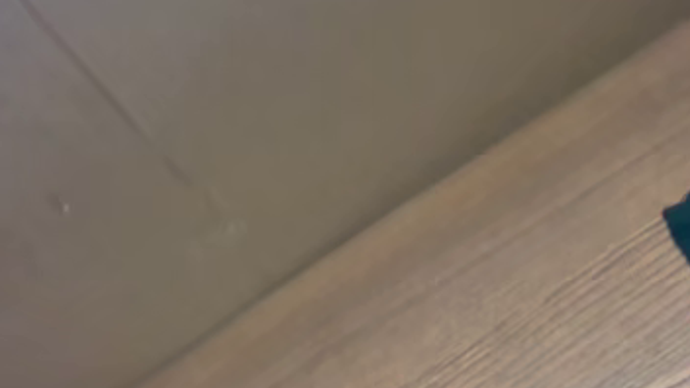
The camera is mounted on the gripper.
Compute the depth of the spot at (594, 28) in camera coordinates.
approximately 0.648 metres
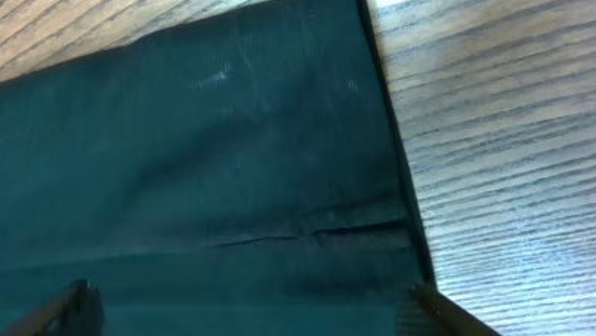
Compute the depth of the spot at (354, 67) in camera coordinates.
approximately 0.179 metres
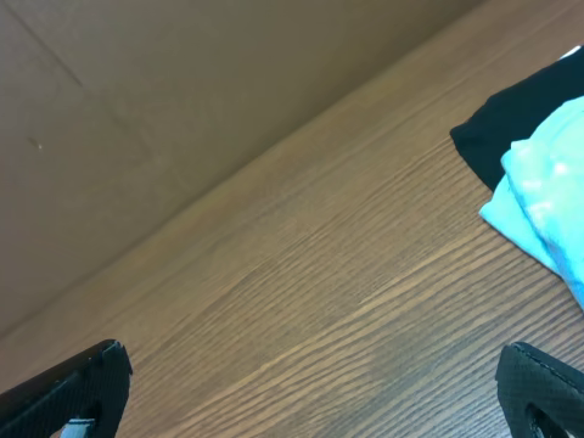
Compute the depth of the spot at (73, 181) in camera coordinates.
approximately 0.576 metres
